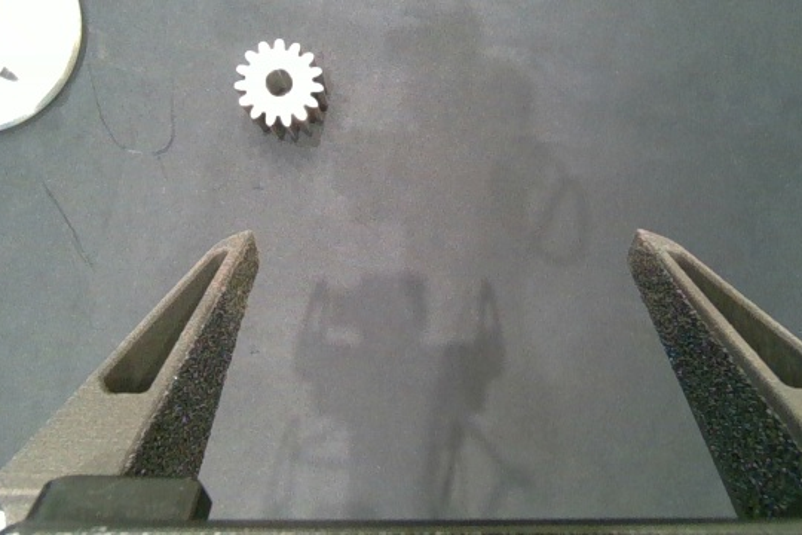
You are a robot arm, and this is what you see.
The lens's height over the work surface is 0.31 m.
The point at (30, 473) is 0.24 m above the work surface.
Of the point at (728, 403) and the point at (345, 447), the point at (728, 403) is higher.
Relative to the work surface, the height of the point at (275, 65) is 0.03 m.
